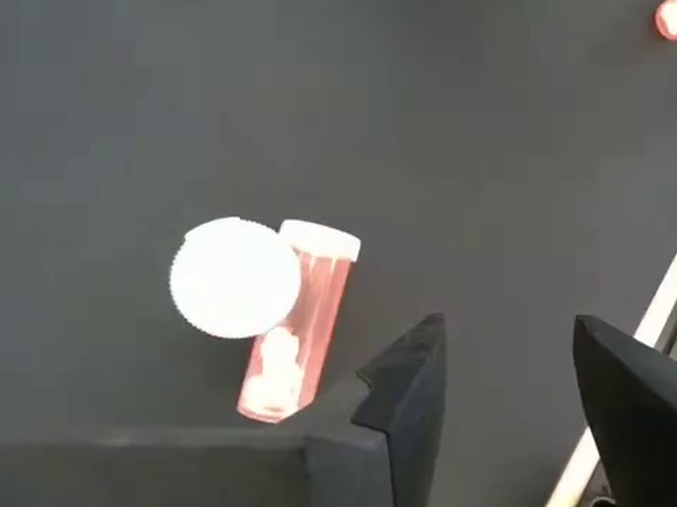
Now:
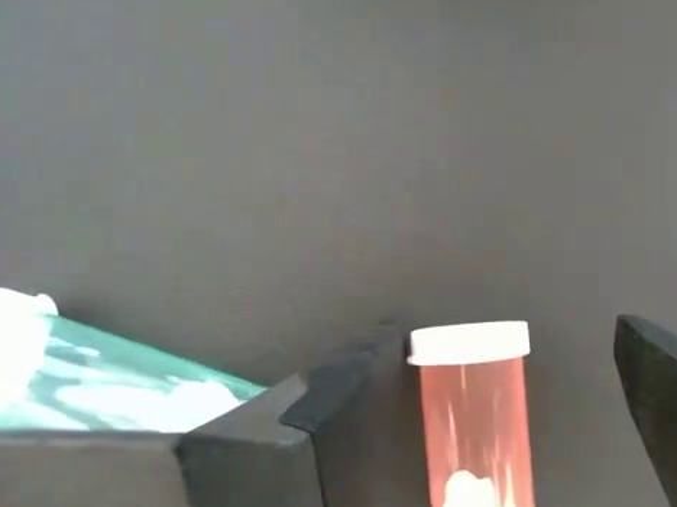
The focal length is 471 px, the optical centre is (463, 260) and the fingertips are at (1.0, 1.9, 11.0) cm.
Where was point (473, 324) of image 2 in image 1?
[326, 228]
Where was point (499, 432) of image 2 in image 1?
[319, 306]
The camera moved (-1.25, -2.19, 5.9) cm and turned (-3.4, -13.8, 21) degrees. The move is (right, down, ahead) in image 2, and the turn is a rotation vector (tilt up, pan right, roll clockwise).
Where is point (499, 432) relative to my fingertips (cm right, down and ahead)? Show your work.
Same point in image 1: (319, 306)
Lens distortion: small
With the camera's turn undone = (319, 306) rotated by (3.4, 13.8, -21) degrees = (454, 303)
Shift in y = 303 − 432 = -129 px
Pixels from centre = 303 − 260 = 43 px
Depth = (focal length × move down − pixels from centre × move ahead) / shift = (471 × (-2.19) − 43 × 5.9) / (-129) = (-1031.49 − 253.7) / (-129) = -1285.19 / (-129) = 10.0 cm
Right of the camera = (x − centre x) × depth / focal length = (499 − 463) × 10.0 / 471 = 0.8 cm
Down from the camera = (y − centre y) × depth / focal length = (432 − 260) × 10.0 / 471 = 3.7 cm
From the fingertips = (right, down, depth) − fingertips = (0.8, 3.7, 10.0) − (1.0, 1.9, 11.0) = (-0.2, 1.8, -1.0) cm
Would the fingertips close on that exact spot? maybe
